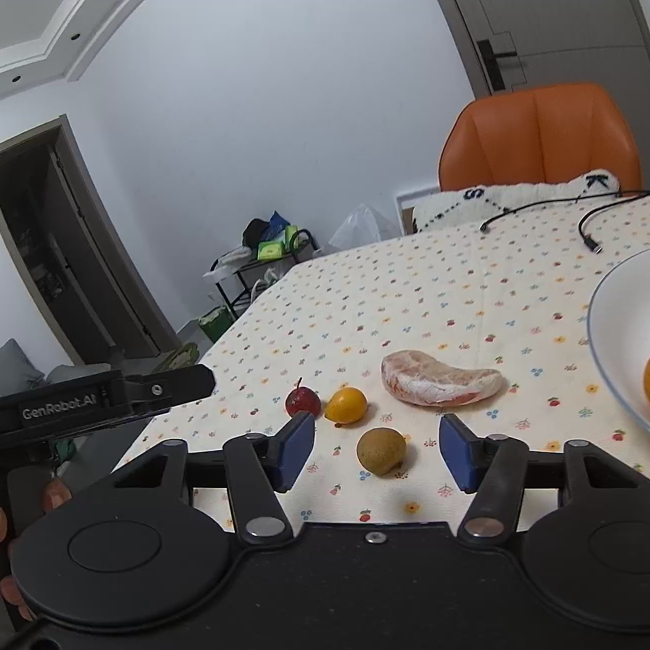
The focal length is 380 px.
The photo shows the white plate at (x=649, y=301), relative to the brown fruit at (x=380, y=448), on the right.
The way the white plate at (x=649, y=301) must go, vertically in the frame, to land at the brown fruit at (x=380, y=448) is down.
